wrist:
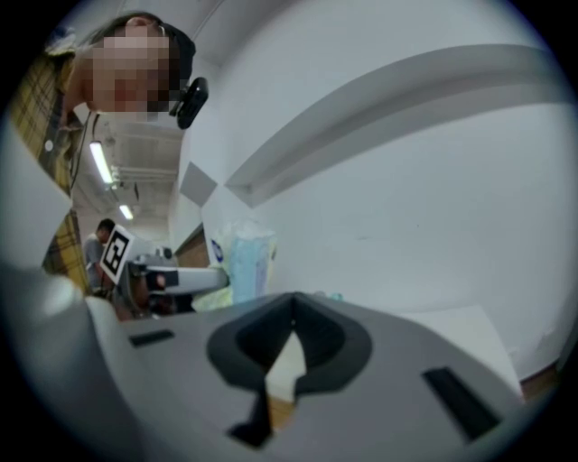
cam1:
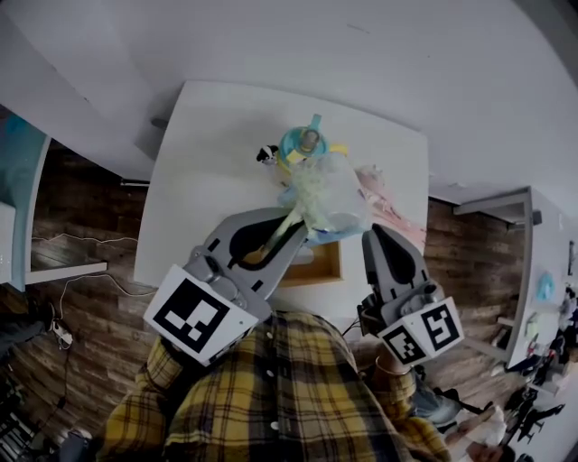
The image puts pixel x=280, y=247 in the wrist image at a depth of 67.7 centimeters.
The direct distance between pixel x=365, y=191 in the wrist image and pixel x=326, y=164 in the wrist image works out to 17.9 centimeters.
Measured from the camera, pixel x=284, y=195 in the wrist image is 63.0 centimeters away.
